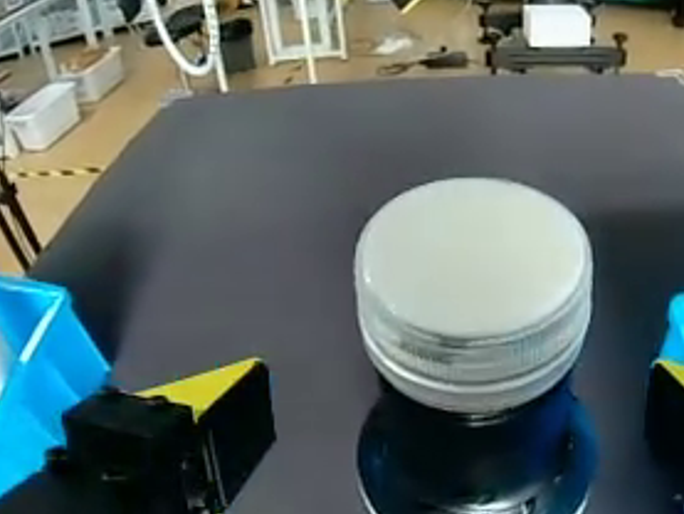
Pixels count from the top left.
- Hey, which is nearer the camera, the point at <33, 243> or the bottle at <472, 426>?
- the bottle at <472, 426>
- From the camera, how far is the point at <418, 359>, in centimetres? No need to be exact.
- 8 cm
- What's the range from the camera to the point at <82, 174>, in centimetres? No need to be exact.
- 216 cm
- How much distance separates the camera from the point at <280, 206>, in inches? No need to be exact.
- 18 in
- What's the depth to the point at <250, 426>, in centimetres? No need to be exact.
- 11 cm
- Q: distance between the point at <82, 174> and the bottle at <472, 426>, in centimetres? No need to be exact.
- 244 cm
